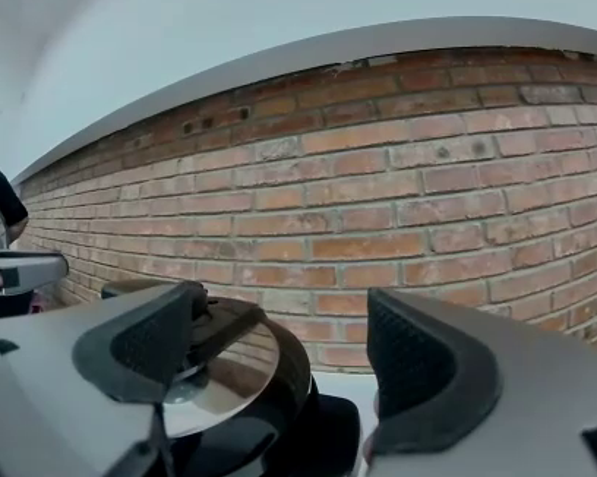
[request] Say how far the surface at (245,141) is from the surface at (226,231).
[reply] Around 0.228 meters.
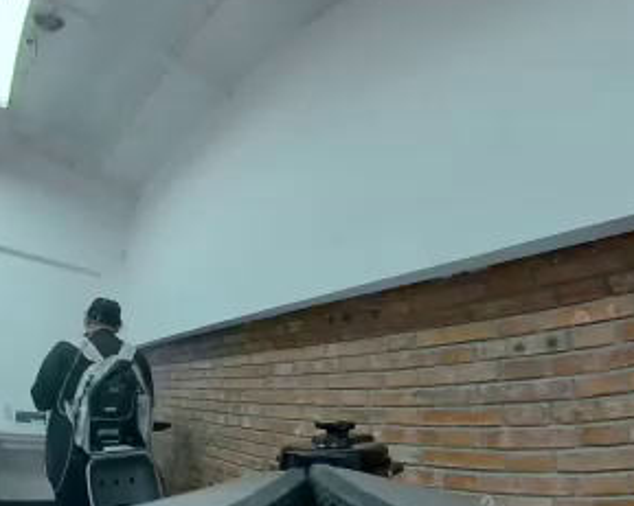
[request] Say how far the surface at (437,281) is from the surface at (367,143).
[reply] Around 0.535 meters.
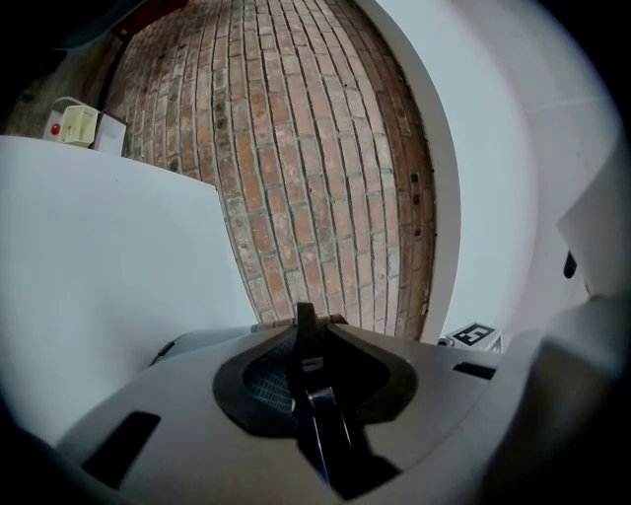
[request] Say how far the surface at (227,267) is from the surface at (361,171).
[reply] Around 0.461 meters.
